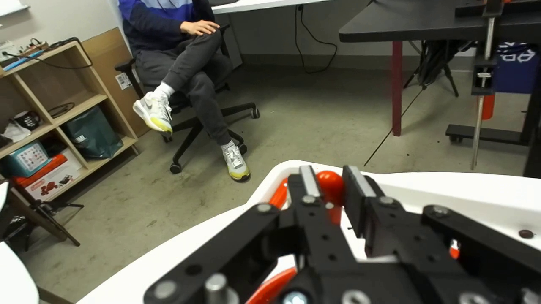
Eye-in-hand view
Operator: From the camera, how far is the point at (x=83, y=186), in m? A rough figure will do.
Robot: 2.1 metres, roughly.
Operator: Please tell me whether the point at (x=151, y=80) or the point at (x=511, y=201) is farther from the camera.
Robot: The point at (x=151, y=80) is farther.
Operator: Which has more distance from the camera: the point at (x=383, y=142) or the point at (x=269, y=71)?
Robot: The point at (x=269, y=71), I'd say.
